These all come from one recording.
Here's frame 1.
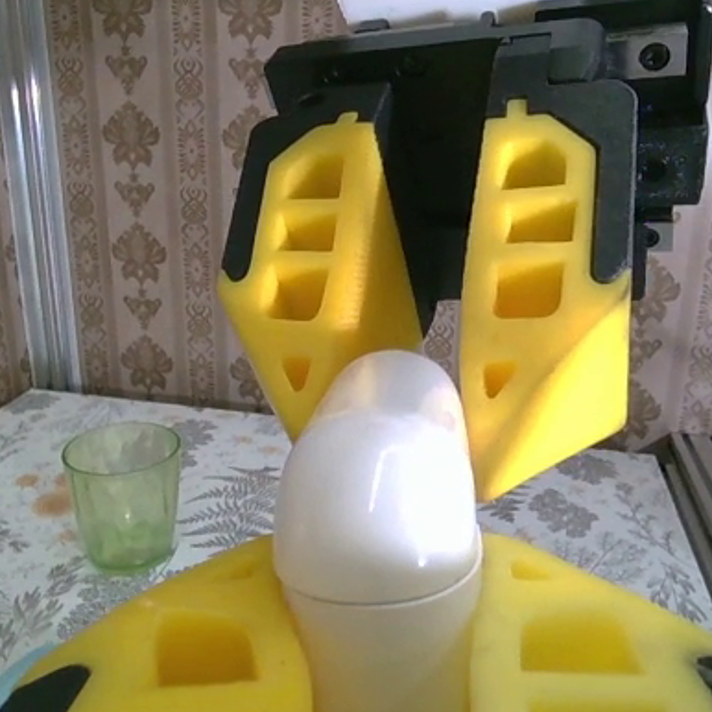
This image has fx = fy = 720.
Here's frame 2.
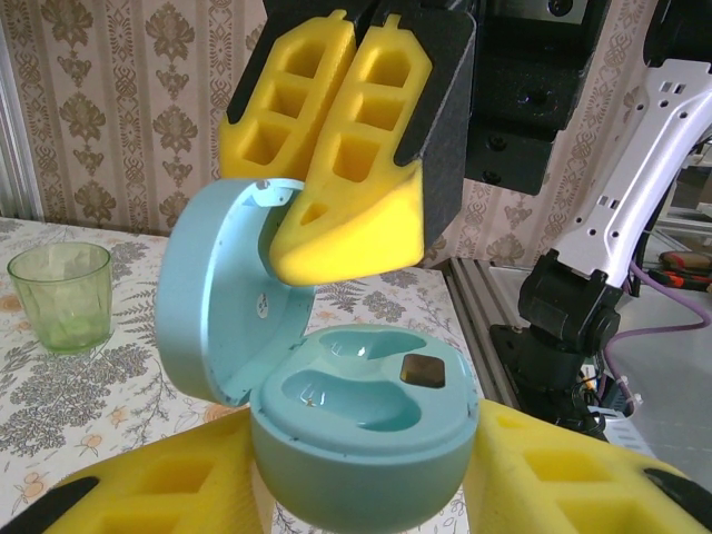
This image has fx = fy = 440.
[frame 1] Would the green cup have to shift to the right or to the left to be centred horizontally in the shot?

right

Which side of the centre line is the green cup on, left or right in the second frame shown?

left

